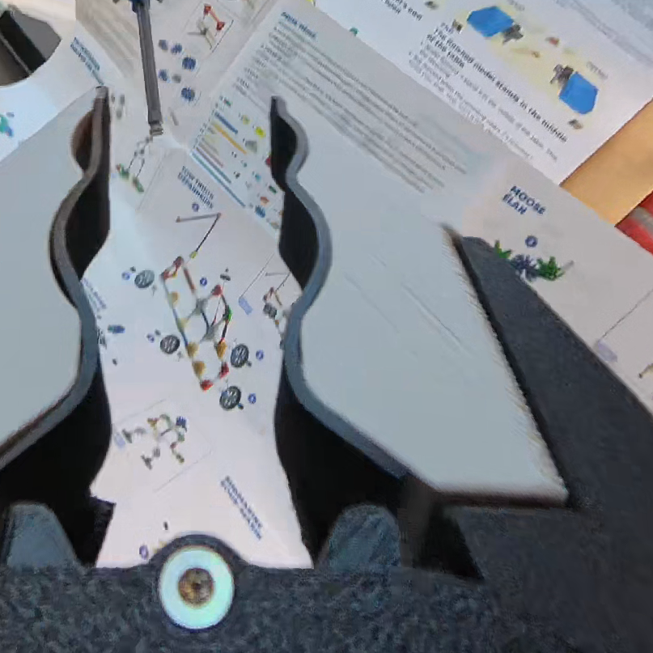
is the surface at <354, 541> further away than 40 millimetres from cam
yes
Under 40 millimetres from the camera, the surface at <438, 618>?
no
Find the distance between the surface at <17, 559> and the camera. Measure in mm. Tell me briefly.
Around 59 millimetres.
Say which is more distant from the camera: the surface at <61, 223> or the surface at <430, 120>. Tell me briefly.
the surface at <430, 120>
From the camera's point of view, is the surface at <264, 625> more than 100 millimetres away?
no
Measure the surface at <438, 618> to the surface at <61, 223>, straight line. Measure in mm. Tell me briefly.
Estimated: 66 millimetres.
